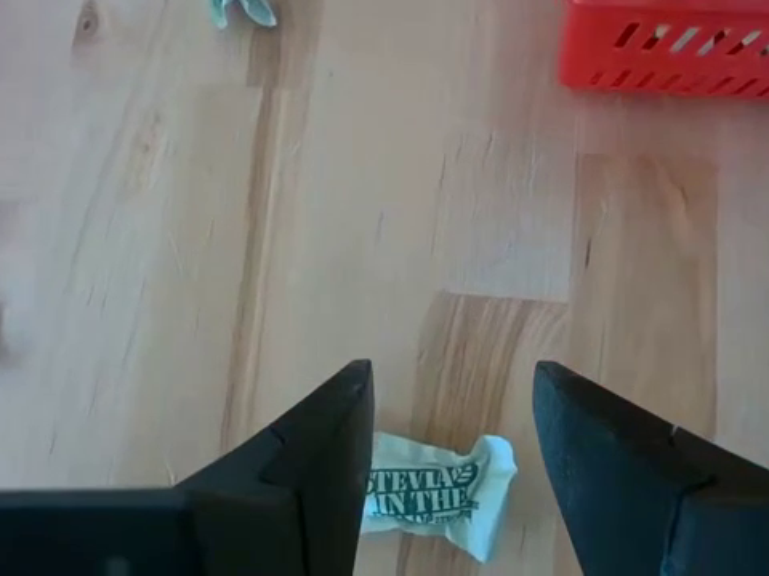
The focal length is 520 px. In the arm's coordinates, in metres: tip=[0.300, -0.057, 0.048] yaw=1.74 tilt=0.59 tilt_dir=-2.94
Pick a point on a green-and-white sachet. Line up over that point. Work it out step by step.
Green-and-white sachet: pixel (434, 490)
Going straight down, the gripper lands at: (447, 394)
Error right in the image ≈ -0.003 m
Error up in the image ≈ -0.025 m
Image right, in the arm's axes = (cos(yaw), sin(yaw)) = (cos(1.74), sin(1.74)) = (-0.168, 0.986)
Image up, in the arm's axes = (-sin(yaw), cos(yaw)) = (-0.986, -0.168)
Move = error right × image right + error up × image up = -0.003 × (-0.168, 0.986) + (-0.025) × (-0.986, -0.168) = (0.025, 0.001) m
New position = tip + move = (0.300, -0.057) + (0.025, 0.001) = (0.325, -0.056) m
Length of the move = √(0.025² + 0.001²) = 0.025 m
Lined up to begin with (within 0.02 m)? 0.025 ≥ 0.02, so no
